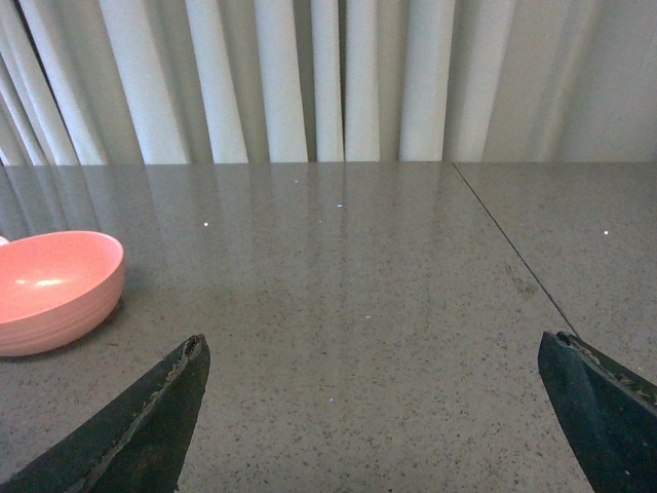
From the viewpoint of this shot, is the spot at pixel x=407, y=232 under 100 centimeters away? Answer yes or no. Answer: yes
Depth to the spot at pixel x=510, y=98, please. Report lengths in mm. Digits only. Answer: 678
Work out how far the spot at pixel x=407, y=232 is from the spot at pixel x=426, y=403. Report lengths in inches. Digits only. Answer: 9.8
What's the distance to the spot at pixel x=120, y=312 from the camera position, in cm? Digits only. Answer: 36.1
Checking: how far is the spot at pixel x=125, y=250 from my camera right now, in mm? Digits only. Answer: 460
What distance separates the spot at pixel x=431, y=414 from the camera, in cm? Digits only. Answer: 26.5
